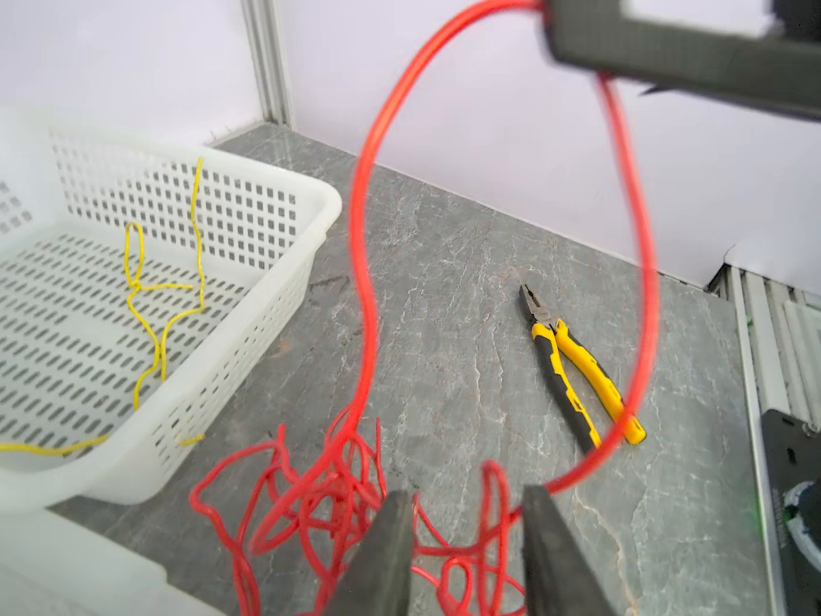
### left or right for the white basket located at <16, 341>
left

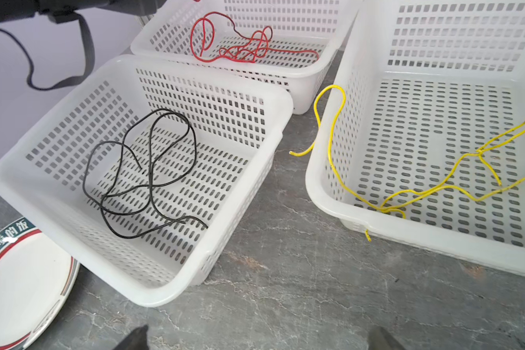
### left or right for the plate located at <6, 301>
left

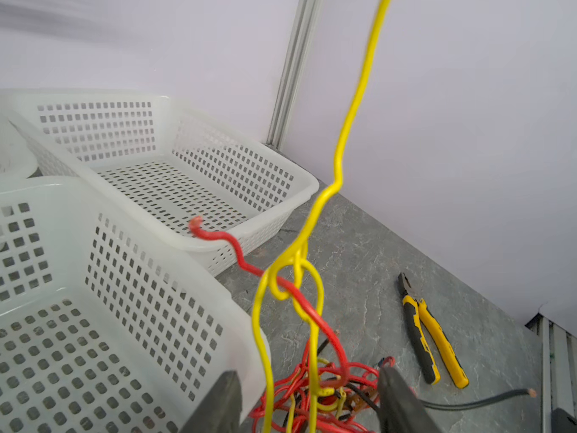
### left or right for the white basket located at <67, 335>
left

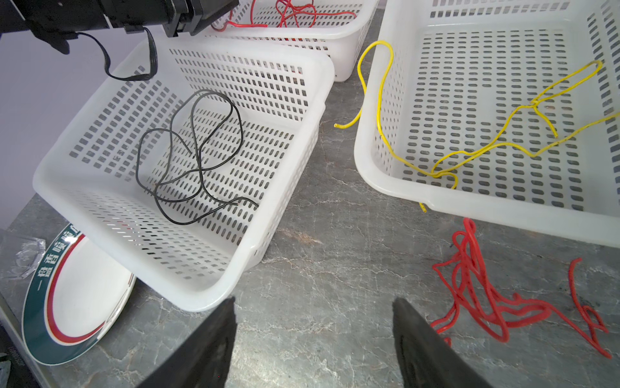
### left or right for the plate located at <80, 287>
left

